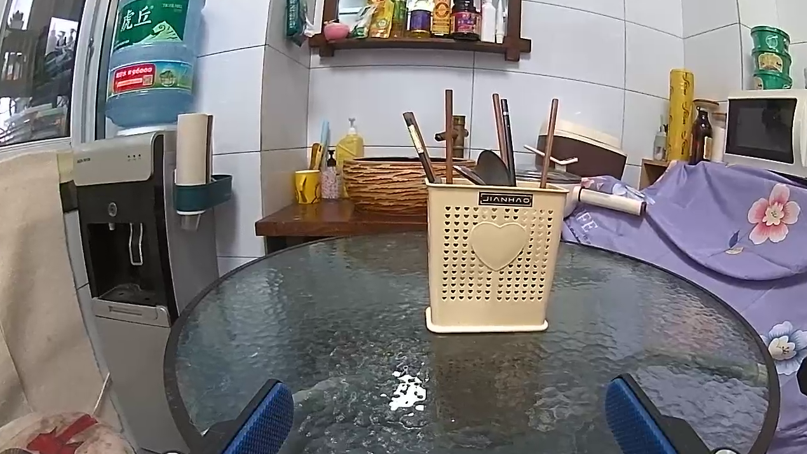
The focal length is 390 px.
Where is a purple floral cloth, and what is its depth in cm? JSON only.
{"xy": [769, 247], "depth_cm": 67.2}
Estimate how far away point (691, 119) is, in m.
1.141
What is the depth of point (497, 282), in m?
0.396
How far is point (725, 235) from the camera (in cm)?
82.1
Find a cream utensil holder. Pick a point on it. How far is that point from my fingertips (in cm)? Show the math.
Where the fingertips would meet: at (450, 369), depth ≈ 13.1 cm
Cream utensil holder: at (491, 260), depth ≈ 38.5 cm
Forward = object depth − fingertip depth = 38.5 − 13.1 = 25.4 cm
Right of the fingertips ≈ 4.0 cm
Down from the fingertips ≈ -4.2 cm
Distance = √(forward² + right² + down²) = √(25.4² + 4.0² + (-4.2)²) = 26.1 cm
